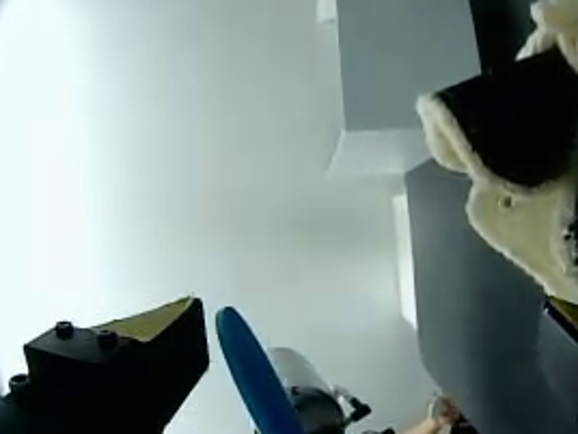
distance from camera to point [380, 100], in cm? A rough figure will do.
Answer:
approx. 40 centimeters
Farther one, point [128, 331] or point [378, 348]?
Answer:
point [378, 348]
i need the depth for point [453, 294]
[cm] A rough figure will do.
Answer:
approx. 57 centimeters
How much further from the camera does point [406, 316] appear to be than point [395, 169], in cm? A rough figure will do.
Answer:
approx. 91 centimeters
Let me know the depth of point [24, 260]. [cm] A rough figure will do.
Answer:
approx. 171 centimeters
